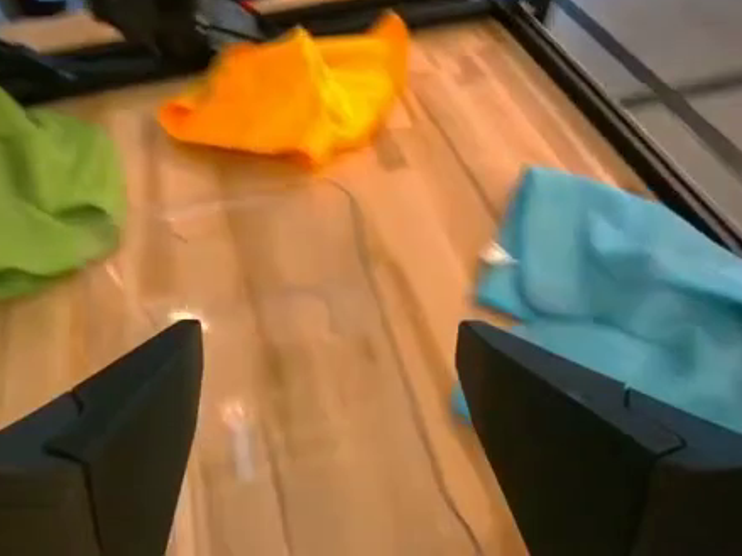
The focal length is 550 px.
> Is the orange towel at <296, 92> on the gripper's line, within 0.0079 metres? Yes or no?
No
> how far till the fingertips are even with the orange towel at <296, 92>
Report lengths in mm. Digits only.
433
